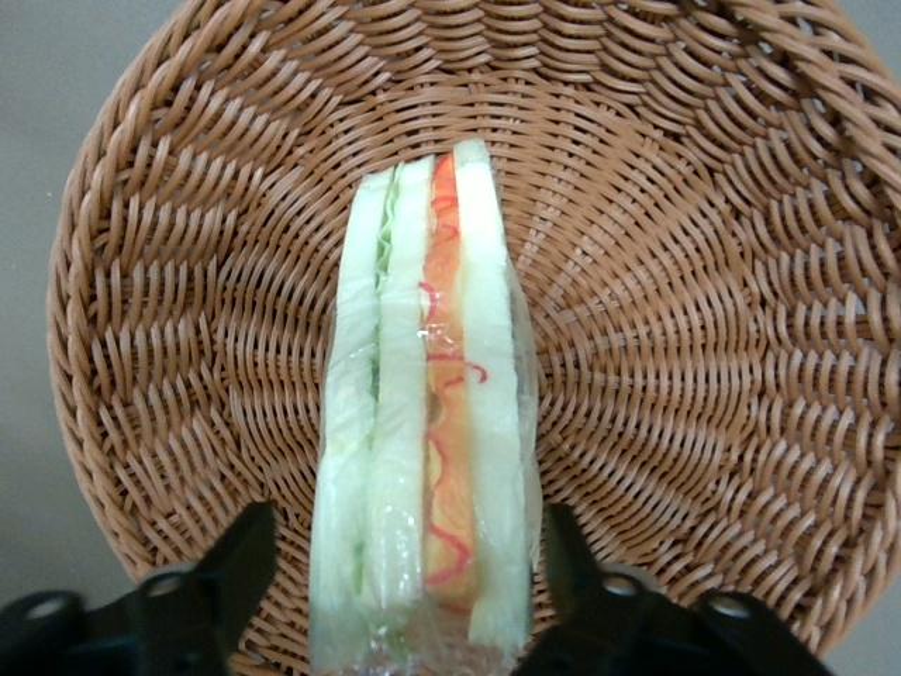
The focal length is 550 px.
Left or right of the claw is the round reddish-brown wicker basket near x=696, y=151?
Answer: right
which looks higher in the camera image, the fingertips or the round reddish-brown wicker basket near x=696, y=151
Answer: the round reddish-brown wicker basket near x=696, y=151
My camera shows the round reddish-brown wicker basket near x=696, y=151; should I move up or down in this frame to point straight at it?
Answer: up
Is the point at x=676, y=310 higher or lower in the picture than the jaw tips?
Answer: higher
